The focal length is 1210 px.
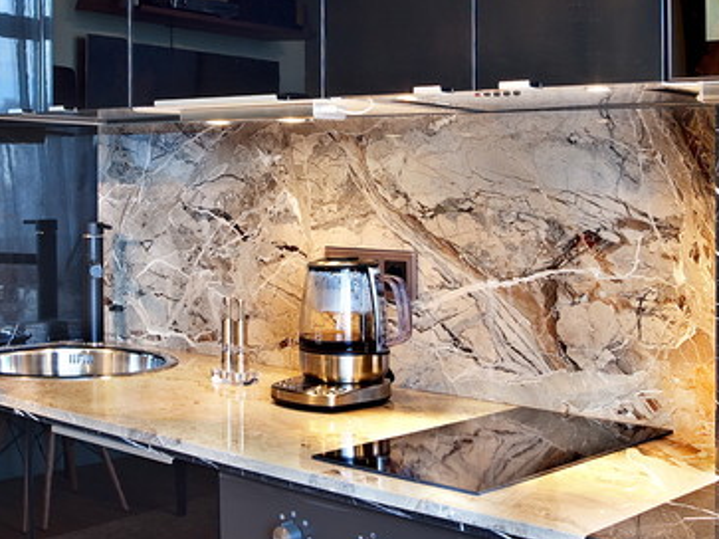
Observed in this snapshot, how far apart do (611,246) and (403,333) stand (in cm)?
52

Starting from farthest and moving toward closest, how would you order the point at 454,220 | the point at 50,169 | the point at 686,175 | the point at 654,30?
the point at 50,169
the point at 454,220
the point at 686,175
the point at 654,30

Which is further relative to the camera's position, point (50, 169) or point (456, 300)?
point (50, 169)

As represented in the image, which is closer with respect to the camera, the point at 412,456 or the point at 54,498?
the point at 412,456

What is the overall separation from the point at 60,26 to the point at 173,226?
2.10 feet

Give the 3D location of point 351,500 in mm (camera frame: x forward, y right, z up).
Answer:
(1793, -12, -333)

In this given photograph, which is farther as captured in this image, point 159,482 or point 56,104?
point 56,104

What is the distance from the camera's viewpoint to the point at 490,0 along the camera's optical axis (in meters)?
1.85

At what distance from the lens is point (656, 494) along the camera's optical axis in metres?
1.76

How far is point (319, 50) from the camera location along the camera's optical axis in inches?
82.8

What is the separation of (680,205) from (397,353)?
0.73 m

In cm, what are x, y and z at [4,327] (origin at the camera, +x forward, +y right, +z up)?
(309, -90, -14)

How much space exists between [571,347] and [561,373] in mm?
56

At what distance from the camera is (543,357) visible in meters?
2.33

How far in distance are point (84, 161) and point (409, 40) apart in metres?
1.51

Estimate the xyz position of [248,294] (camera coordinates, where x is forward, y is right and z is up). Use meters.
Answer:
(2.90, -0.27, -0.06)

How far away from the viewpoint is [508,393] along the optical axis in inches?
94.2

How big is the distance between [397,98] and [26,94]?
1.14 metres

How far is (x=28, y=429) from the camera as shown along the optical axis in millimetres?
2378

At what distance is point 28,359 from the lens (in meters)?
3.07

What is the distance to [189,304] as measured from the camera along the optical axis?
306 cm

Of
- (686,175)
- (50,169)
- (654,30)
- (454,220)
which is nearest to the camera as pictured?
(654,30)

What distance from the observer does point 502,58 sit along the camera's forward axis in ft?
6.02
